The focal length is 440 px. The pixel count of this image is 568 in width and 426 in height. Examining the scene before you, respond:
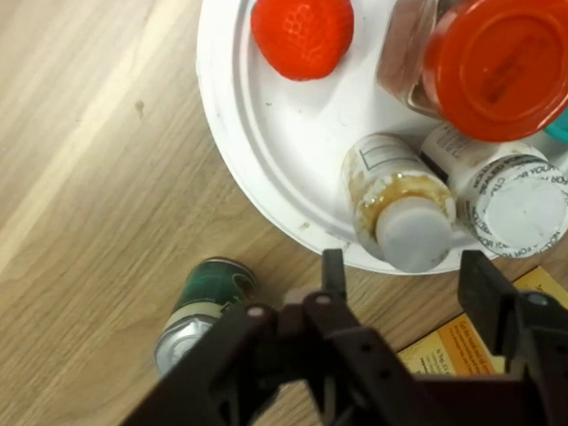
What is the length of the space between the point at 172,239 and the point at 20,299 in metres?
0.107

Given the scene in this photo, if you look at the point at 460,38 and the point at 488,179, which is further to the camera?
the point at 488,179

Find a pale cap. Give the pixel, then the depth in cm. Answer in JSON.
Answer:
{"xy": [415, 235], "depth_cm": 15.4}

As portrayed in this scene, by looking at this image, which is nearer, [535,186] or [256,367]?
[256,367]

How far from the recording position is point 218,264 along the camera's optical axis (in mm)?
266

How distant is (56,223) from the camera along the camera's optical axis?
0.269 meters

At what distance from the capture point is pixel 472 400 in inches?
3.40

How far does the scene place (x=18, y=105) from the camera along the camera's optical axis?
9.57 inches

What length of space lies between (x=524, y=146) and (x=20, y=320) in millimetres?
307

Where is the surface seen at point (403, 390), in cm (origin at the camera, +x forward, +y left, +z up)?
(8.1, -2.2, -3.3)

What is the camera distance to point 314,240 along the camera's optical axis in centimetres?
24.1

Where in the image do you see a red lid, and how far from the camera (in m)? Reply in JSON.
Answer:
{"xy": [502, 67], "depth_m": 0.119}

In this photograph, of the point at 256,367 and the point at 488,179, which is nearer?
the point at 256,367

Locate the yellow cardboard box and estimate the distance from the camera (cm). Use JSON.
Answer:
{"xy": [453, 353], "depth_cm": 25.7}

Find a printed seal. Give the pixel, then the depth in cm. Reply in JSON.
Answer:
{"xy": [500, 184], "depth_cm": 15.8}

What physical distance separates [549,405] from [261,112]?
0.186m

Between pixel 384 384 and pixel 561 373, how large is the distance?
0.119ft

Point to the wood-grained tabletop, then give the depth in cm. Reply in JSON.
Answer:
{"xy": [56, 237], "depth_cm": 27.2}

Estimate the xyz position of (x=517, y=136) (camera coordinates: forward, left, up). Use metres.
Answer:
(0.128, -0.071, 0.023)

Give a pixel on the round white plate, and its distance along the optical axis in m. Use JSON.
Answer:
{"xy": [297, 136], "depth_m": 0.238}

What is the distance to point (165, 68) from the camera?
231mm

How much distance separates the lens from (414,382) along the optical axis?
83 mm

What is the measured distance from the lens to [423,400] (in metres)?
0.076
